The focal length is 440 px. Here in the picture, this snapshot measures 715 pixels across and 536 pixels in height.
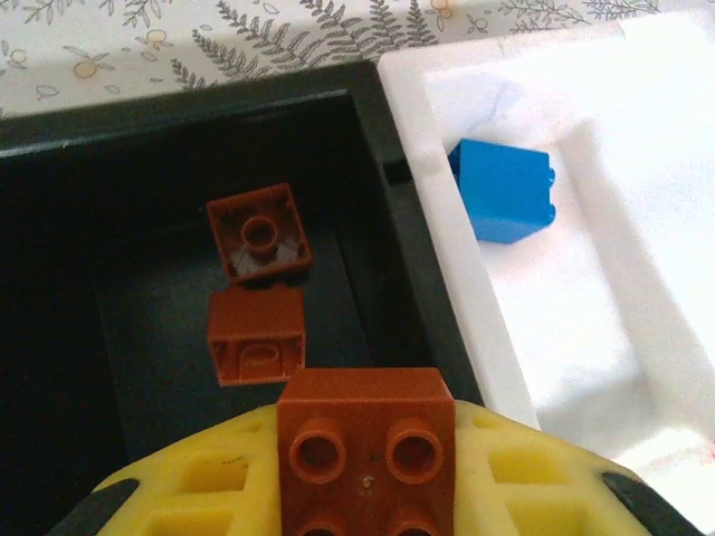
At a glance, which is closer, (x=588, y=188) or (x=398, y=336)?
(x=398, y=336)

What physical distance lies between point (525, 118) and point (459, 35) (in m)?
0.080

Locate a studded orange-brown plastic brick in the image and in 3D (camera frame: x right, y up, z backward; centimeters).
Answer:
(368,429), at (0.1, -2.6, -7.0)

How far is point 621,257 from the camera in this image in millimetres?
196

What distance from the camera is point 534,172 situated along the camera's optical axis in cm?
17.5

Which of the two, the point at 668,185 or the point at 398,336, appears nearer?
the point at 398,336

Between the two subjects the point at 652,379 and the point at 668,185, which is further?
the point at 652,379

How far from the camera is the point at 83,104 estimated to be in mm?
185

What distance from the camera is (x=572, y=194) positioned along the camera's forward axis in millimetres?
212

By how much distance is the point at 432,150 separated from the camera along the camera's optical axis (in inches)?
4.72

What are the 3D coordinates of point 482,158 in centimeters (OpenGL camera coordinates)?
(4.8, 4.4, -17.2)

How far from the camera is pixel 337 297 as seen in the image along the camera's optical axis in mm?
183

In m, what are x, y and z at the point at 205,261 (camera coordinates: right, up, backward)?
(-0.064, 0.003, -0.177)

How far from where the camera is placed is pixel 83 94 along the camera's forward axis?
186 mm

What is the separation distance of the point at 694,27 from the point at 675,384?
0.140m

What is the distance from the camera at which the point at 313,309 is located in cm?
18.1

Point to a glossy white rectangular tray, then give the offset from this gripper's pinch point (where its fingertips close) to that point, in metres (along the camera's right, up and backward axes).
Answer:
(626, 146), offset (0.109, 0.085, -0.086)

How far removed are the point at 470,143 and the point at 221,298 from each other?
0.111m

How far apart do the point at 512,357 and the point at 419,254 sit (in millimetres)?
36
